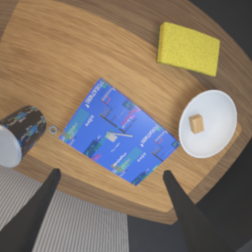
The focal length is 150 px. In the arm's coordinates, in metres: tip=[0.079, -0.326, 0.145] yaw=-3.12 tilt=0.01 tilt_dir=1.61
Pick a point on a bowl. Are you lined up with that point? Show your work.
Bowl: at (214, 123)
Going straight down, the gripper lands at: (112, 118)
Offset right in the image ≈ 0.217 m
Offset up in the image ≈ -0.010 m
Image right, in the arm's axes = (cos(yaw), sin(yaw)) = (cos(-3.12), sin(-3.12)) = (-1.000, -0.022)
Image up, in the arm's axes = (-sin(yaw), cos(yaw)) = (0.022, -1.000)
Move = offset right * image right + offset up * image up = 0.217 * (-1.000, -0.022) + (-0.010) * (0.022, -1.000) = (-0.217, 0.005) m
Target = tip + move = (0.079, -0.326) + (-0.217, 0.005) = (-0.138, -0.321) m
Length of the move = sqrt((-0.217)^2 + 0.005^2) = 0.217 m
Lined up (within 0.02 m)? 0.217 >= 0.02, so no
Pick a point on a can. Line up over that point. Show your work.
Can: at (15, 135)
Going straight down, the gripper lands at: (112, 118)
Offset right in the image ≈ -0.135 m
Offset up in the image ≈ 0.004 m
Image right, in the arm's axes = (cos(yaw), sin(yaw)) = (cos(-3.12), sin(-3.12)) = (-1.000, -0.022)
Image up, in the arm's axes = (-sin(yaw), cos(yaw)) = (0.022, -1.000)
Move = offset right * image right + offset up * image up = -0.135 * (-1.000, -0.022) + 0.004 * (0.022, -1.000) = (0.135, -0.001) m
Target = tip + move = (0.079, -0.326) + (0.135, -0.001) = (0.214, -0.327) m
Length of the move = sqrt(0.135^2 + (-0.001)^2) = 0.135 m
Lined up already (within 0.02 m)? 0.135 >= 0.02, so no
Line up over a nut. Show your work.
Nut: at (53, 131)
Going straight down, the gripper lands at: (112, 118)
Offset right in the image ≈ -0.117 m
Offset up in the image ≈ -0.034 m
Image right, in the arm's axes = (cos(yaw), sin(yaw)) = (cos(-3.12), sin(-3.12)) = (-1.000, -0.022)
Image up, in the arm's axes = (-sin(yaw), cos(yaw)) = (0.022, -1.000)
Move = offset right * image right + offset up * image up = -0.117 * (-1.000, -0.022) + (-0.034) * (0.022, -1.000) = (0.116, 0.037) m
Target = tip + move = (0.079, -0.326) + (0.116, 0.037) = (0.195, -0.289) m
Length of the move = sqrt(0.116^2 + 0.037^2) = 0.122 m
Lined up already (within 0.02 m)? 0.122 >= 0.02, so no
